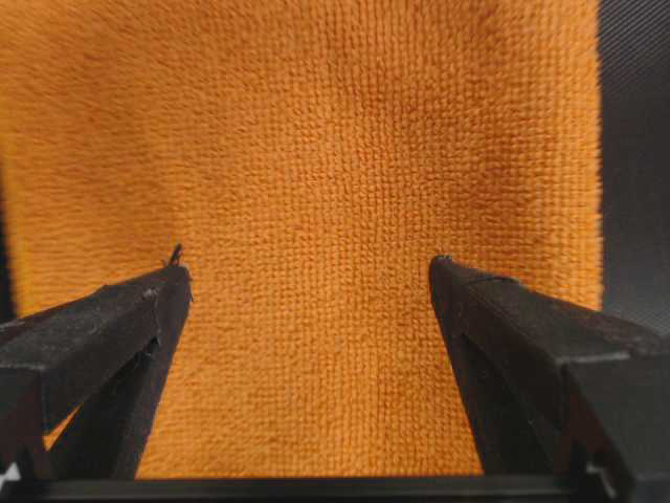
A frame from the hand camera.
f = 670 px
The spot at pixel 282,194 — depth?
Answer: 0.17 meters
